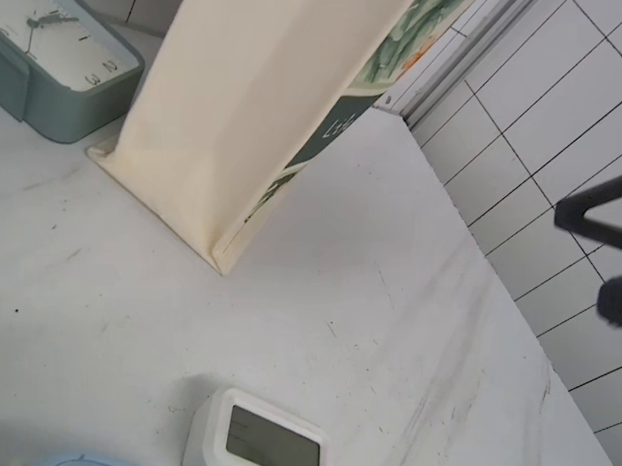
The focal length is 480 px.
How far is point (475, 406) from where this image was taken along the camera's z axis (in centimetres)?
47.9

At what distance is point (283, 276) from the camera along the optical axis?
16.16 inches

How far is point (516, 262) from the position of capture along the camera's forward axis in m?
0.752

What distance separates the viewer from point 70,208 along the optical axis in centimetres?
31.2

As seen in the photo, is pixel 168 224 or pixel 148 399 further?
pixel 168 224

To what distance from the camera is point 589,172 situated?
694mm

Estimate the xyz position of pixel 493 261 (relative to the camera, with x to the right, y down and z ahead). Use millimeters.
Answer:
(284, 46, 779)

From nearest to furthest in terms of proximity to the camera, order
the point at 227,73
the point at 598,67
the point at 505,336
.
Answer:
the point at 227,73
the point at 505,336
the point at 598,67

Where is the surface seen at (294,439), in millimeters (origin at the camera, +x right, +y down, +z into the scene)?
(-10, 120, 284)

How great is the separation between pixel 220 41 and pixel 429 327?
1.129ft

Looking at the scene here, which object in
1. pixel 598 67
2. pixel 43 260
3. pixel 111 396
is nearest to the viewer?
pixel 111 396

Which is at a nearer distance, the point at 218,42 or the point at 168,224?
the point at 218,42

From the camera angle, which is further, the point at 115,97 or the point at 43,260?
the point at 115,97

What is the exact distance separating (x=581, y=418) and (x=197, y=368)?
532 millimetres

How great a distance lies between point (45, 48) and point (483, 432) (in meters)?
0.478

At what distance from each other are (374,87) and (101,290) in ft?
0.694

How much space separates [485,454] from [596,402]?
31.8 centimetres

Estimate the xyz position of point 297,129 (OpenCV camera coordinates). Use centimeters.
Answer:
(-0.9, -5.8, 30.3)

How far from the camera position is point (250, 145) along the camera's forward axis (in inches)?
12.49

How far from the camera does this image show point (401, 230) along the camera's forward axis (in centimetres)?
59.8

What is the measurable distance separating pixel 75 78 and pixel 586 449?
2.116 ft

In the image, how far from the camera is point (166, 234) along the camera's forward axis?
35.3cm

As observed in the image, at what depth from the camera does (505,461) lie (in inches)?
18.04
